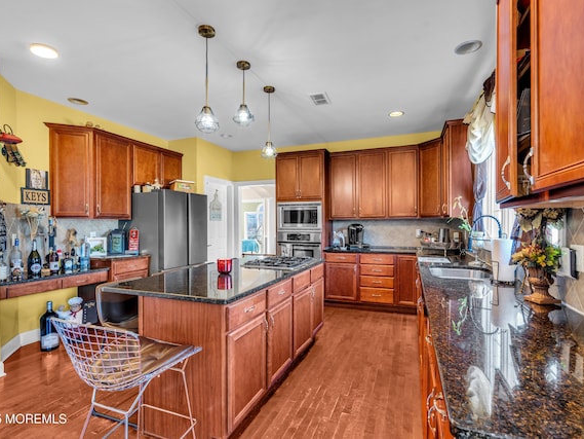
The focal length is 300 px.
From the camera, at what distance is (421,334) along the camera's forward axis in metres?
2.29

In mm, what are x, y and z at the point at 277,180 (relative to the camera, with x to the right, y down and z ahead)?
(-230, -633, 4836)

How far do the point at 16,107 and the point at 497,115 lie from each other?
165 inches

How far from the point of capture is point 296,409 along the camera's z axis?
204 centimetres

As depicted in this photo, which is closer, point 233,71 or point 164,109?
point 233,71

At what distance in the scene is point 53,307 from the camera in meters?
3.37

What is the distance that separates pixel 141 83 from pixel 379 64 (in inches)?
89.0

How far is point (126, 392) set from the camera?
2.27 metres

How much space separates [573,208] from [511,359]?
94cm

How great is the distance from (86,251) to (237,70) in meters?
2.79

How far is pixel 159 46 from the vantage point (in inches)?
91.1

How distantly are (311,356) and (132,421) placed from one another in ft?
5.02

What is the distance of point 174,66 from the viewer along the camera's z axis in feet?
8.55

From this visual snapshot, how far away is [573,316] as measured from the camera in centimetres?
125

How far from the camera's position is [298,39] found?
7.28 feet

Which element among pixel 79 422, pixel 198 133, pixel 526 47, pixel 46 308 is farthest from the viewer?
pixel 198 133

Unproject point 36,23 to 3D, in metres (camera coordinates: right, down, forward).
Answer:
(-1.75, -1.35, 2.05)

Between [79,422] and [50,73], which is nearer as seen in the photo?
[79,422]

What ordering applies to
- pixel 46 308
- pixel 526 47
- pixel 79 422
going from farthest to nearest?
pixel 46 308
pixel 79 422
pixel 526 47

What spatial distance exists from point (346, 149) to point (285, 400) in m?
3.84

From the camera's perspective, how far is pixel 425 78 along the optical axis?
282 cm

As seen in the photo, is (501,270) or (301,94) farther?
(301,94)

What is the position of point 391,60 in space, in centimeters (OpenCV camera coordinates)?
(84, -133, 250)
